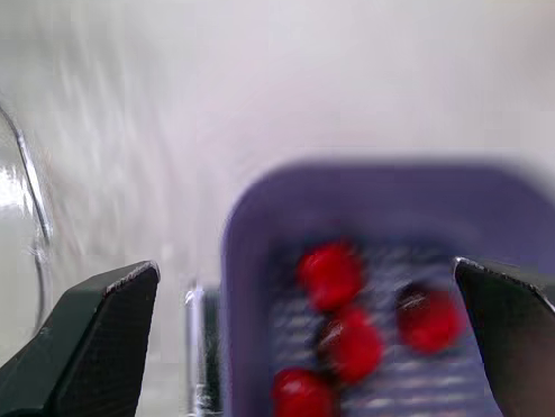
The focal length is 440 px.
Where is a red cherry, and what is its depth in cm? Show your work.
Pixel: (307, 406)
Edge pixels: (274, 408), (338, 403)
Size in the image = √((338 − 274)² + (408 − 403)²) = 64 px
Actual size ≈ 2.7 cm
Distance = focal length × actual size / size in the image = 440 × 2.7 / 64 = 18.6 cm
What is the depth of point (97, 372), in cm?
6.7
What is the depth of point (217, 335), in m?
0.189
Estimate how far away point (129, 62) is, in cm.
23.9
